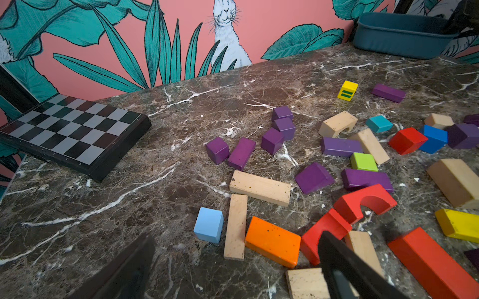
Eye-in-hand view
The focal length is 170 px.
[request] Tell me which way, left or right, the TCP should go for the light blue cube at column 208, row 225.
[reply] Left.
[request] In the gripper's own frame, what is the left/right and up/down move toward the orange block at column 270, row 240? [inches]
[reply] Go 1.6 inches right and 3.5 inches down.
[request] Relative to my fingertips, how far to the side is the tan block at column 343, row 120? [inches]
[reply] Should be 7.9 inches right.
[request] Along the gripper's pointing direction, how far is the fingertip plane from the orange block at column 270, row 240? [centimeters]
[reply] Roughly 6.3 centimeters ahead of the tips.
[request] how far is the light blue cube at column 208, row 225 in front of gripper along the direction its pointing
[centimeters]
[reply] About 7.8 centimeters, forward only.
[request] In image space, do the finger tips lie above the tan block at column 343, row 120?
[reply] No.
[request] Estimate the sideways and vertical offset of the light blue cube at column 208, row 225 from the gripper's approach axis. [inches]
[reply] It's 1.3 inches left and 3.4 inches down.
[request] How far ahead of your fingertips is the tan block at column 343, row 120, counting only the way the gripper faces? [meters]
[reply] Around 0.233 meters forward.
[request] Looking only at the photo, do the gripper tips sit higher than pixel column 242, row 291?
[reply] Yes.
